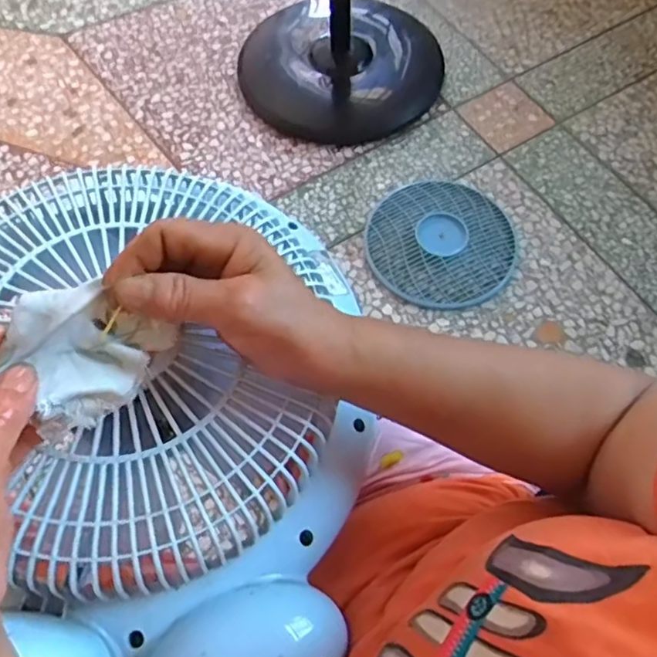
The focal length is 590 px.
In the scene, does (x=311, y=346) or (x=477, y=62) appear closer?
(x=311, y=346)

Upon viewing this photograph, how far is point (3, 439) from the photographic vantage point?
24.3 cm

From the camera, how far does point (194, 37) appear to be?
1.263 metres

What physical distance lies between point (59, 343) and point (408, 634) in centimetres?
22.1

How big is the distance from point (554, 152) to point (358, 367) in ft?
3.069

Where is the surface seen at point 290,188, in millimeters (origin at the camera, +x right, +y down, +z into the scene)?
(-71, -265, 1095)

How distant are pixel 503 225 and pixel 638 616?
87.0cm

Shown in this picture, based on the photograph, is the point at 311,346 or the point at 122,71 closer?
the point at 311,346

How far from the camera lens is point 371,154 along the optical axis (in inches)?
43.94

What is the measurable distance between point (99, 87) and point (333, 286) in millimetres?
996

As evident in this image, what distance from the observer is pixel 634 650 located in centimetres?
21.9

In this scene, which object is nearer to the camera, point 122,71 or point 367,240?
point 367,240

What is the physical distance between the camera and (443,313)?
0.972 metres

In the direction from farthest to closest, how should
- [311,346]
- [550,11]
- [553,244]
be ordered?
[550,11] → [553,244] → [311,346]

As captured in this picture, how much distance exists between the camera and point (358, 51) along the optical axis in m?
1.160

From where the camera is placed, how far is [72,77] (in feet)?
4.001

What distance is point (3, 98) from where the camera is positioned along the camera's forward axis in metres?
1.204

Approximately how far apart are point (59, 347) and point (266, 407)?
0.118m

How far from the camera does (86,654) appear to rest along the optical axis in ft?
1.063

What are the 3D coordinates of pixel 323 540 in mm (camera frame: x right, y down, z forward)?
(-4, 141, 403)

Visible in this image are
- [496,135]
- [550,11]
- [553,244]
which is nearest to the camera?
[553,244]

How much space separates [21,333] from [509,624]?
0.816 feet

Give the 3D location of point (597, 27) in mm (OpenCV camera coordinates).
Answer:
(561, -629, 1188)
